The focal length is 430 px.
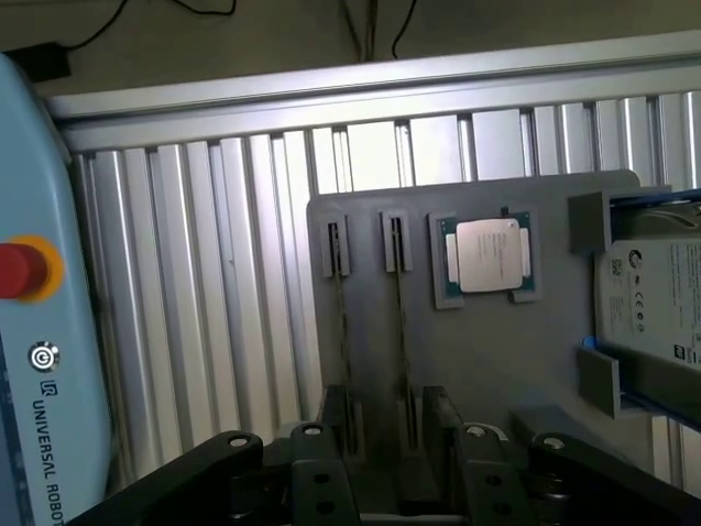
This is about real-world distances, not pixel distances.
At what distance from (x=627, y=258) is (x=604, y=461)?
17.3cm

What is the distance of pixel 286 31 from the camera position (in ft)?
3.534

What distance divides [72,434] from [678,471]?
0.374 m

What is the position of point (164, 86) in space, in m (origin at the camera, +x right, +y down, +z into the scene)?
(-0.116, -0.110, 0.269)

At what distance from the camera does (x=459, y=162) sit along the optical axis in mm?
272

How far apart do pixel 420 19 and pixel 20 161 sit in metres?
1.049

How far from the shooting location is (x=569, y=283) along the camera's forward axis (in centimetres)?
26.8

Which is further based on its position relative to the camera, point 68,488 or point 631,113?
point 631,113

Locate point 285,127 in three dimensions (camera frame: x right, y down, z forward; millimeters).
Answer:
(-41, -85, 271)

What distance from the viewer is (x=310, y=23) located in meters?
1.076

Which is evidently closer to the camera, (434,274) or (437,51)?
(434,274)

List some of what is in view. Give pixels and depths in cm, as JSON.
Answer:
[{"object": "grey holder", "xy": [494, 362], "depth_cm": 26.9}, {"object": "hard drive", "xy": [659, 302], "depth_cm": 20.8}]

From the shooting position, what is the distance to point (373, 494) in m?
0.252

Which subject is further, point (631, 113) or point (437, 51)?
point (437, 51)

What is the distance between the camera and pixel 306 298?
27.5 cm

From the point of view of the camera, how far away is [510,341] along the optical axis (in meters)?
0.269

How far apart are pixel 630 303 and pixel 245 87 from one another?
25.5 centimetres

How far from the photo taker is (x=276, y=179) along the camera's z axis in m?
0.274
